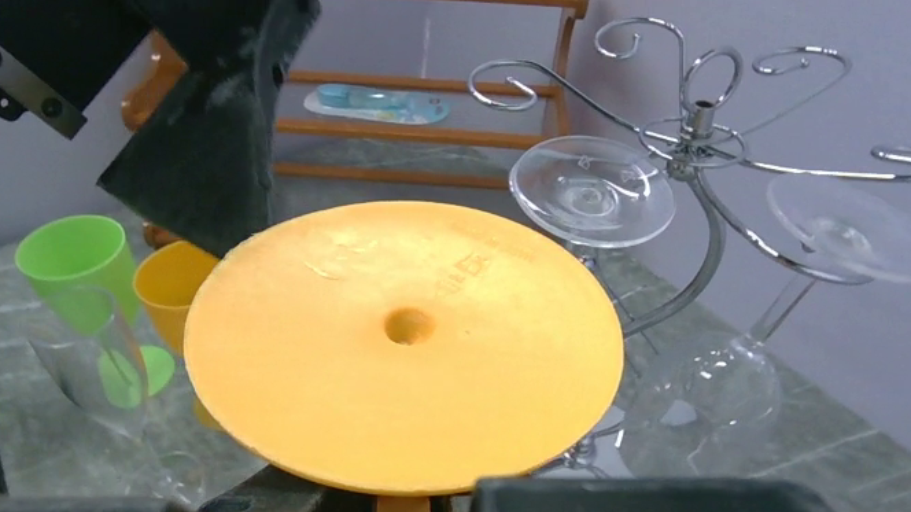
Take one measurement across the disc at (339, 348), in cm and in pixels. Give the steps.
Physical span ≈ 7.1 cm
Edge pixels: (185, 348), (622, 348)
Span in pixels = 622 - 185 = 437 px
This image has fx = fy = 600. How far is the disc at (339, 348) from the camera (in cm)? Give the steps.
Distance = focal length * physical span / span in pixels = 600 * 7.1 / 437 = 9.7 cm
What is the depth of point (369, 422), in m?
0.09
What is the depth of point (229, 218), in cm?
15.8
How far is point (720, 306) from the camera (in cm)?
68.4
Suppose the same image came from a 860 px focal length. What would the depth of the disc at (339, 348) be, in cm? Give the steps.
Distance = focal length * physical span / span in pixels = 860 * 7.1 / 437 = 14.0 cm
